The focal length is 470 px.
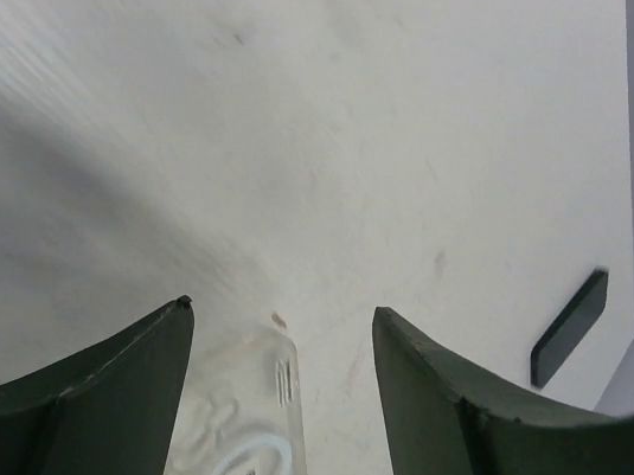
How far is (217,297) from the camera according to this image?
19.3 centimetres

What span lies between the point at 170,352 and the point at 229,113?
9.2cm

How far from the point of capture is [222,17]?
0.530 ft

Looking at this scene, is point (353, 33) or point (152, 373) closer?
point (152, 373)

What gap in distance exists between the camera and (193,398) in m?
0.20

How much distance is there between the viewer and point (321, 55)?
19.4 centimetres

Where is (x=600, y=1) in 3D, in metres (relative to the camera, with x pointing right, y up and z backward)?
(0.199, 0.166, -0.343)

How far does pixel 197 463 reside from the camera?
0.692ft

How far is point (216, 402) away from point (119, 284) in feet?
0.26

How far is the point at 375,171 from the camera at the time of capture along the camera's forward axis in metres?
0.24

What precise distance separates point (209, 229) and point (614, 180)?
17.67 inches

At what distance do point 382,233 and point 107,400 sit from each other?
0.615 feet

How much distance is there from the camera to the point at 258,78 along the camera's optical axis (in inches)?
6.99

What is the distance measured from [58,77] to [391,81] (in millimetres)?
146

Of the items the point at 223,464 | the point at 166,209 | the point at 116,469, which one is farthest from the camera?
the point at 223,464

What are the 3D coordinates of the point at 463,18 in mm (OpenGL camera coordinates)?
(76, 113, -248)

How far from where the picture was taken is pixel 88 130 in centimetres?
14.2

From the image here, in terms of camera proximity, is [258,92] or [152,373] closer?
[152,373]

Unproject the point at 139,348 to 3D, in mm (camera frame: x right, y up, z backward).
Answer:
(-40, -25, -102)

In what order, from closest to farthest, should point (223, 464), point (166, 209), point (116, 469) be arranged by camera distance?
point (116, 469), point (166, 209), point (223, 464)

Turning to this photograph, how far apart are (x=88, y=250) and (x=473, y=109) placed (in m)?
0.22

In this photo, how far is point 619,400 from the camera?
785 mm

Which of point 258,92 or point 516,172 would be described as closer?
point 258,92
